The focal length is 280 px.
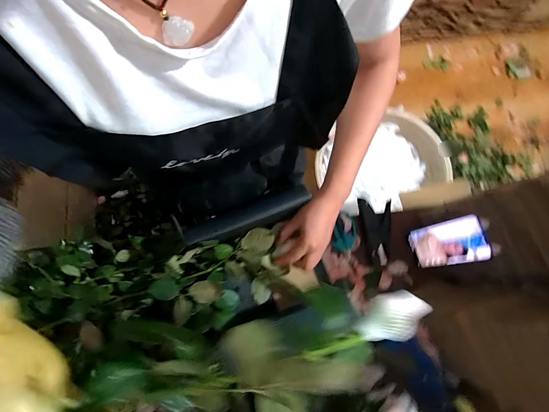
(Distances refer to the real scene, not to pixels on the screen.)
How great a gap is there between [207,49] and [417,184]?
128.4 cm

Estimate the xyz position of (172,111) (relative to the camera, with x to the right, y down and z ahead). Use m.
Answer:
(-0.086, -0.080, 0.237)

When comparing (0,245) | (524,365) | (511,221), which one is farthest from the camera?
(511,221)

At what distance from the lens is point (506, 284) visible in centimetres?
47.1

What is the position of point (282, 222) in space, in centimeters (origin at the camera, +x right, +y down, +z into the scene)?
(1.4, 2.8, 49.6)

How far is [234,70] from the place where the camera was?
9.19 inches

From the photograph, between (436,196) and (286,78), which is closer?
(286,78)

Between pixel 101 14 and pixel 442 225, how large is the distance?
0.604 metres

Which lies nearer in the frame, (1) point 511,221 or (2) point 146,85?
(2) point 146,85

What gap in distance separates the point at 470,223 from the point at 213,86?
0.502m

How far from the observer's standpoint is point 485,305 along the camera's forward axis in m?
0.421

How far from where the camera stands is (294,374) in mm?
209

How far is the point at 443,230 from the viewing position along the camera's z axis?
0.553m

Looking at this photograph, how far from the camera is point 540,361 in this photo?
0.350m

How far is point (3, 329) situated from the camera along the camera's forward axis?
0.754ft

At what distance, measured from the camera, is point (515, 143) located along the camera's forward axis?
167.3 centimetres

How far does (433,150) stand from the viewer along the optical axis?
126.2 cm

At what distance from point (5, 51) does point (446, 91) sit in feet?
7.081

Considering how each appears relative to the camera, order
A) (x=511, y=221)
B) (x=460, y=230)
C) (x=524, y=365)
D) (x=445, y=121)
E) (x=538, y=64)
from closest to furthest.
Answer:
(x=524, y=365) < (x=511, y=221) < (x=460, y=230) < (x=445, y=121) < (x=538, y=64)

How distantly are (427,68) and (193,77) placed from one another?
212.8cm

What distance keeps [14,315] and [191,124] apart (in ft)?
0.738

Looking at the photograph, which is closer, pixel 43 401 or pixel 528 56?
pixel 43 401

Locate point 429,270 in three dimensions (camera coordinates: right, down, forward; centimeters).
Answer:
(32.8, 13.5, 59.2)
